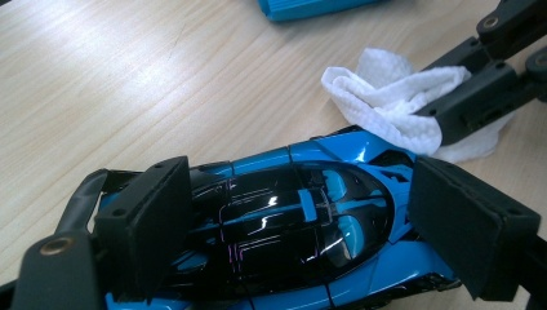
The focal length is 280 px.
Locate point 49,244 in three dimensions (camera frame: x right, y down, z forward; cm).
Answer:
(-4.7, 1.9, 5.9)

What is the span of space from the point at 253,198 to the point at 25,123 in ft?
0.57

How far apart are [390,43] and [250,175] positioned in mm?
138

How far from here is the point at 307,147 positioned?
11.5 cm

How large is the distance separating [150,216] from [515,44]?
15.7cm

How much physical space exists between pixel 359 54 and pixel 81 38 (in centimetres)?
21.2

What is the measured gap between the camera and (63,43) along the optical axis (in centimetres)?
21.8

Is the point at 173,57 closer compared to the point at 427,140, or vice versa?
the point at 427,140

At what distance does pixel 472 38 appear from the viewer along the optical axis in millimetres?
124

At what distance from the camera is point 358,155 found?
0.11 m

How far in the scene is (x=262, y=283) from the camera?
0.286 ft

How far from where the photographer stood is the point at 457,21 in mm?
186

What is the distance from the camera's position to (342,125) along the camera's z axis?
5.91 inches

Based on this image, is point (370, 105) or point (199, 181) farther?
point (370, 105)

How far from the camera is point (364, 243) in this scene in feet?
0.31

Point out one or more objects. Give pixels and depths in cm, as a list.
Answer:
- glossy blue-and-black toy car [290, 213]: 9.0 cm

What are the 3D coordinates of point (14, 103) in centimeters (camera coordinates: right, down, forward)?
(-17.3, -3.4, 18.6)

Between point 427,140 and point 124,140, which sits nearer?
point 427,140
